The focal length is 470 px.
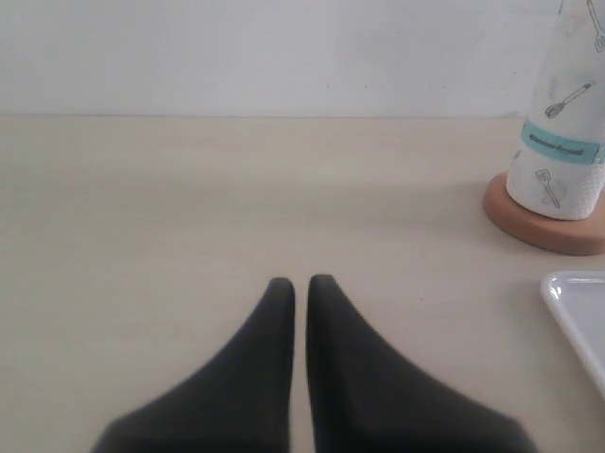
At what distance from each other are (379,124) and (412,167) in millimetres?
126

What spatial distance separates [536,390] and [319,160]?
0.34 meters

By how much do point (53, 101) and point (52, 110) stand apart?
0.01 metres

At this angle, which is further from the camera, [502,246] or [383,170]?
[383,170]

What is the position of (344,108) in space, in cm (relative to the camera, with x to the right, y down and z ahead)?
(6.0, -16.8, 66.3)

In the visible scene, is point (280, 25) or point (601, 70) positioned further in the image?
point (280, 25)

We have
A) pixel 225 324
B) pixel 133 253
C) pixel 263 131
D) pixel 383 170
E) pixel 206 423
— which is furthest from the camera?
pixel 263 131

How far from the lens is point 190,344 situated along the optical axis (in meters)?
0.34

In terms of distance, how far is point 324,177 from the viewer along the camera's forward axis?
53.7 centimetres

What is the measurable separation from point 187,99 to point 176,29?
9.3 cm

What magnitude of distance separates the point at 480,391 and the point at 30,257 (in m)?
0.37

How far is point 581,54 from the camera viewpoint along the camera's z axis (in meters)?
0.35

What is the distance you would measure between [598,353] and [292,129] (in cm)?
43.6

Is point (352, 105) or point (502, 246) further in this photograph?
point (352, 105)

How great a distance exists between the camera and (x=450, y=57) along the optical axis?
0.62 metres

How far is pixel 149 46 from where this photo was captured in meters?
0.60

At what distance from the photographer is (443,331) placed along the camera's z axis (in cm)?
35.2

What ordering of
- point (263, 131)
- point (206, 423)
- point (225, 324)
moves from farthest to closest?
point (263, 131)
point (225, 324)
point (206, 423)

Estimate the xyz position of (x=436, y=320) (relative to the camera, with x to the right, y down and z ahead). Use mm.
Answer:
(102, 71, 362)

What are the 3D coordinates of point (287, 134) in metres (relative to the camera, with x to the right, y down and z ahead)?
(-0.021, -0.124, 0.629)

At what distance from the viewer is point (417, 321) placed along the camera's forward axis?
14.20 inches

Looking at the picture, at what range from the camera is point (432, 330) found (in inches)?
13.89

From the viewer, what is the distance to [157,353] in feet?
1.09
